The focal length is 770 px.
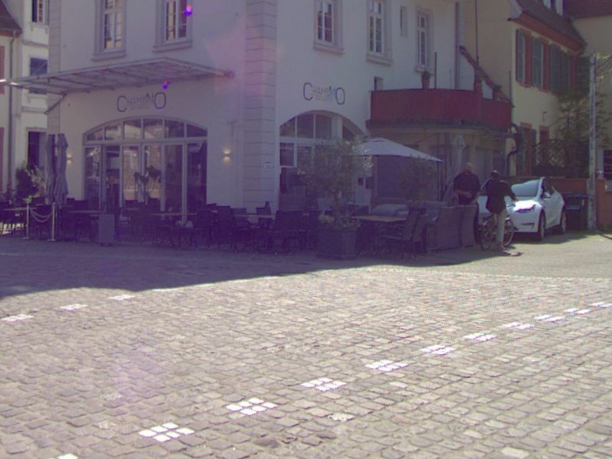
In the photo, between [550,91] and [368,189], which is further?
[550,91]

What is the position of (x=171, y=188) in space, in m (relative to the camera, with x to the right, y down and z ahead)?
(-3.71, -1.07, 21.17)

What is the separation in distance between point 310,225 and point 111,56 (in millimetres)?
9268

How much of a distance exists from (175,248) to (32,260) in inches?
171

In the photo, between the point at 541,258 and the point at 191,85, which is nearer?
the point at 541,258

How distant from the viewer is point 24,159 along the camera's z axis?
105 feet

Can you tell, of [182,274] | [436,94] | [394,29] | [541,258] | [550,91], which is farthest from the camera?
[550,91]

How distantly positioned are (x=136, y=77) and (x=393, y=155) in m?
7.74

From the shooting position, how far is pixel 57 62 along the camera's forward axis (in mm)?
23190

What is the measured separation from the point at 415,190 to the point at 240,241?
406 cm

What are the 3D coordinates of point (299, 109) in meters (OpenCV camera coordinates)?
(-0.19, -2.99, 20.24)

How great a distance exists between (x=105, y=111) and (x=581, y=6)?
2208cm

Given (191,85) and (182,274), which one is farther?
(191,85)

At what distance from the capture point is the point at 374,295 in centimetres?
959

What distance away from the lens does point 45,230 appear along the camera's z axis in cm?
2102

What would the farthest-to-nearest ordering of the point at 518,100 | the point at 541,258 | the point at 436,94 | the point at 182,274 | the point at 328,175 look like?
the point at 518,100 > the point at 436,94 > the point at 541,258 > the point at 328,175 > the point at 182,274

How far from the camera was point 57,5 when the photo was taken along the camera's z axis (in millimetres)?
23122

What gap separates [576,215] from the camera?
2592 centimetres

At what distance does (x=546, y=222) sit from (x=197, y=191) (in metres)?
9.15

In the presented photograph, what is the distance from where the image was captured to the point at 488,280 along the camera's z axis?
11.8 m

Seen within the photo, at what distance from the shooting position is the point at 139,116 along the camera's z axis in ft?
70.3

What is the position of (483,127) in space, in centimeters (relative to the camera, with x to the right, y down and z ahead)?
(485, -280, 2316)

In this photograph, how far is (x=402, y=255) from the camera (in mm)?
16198
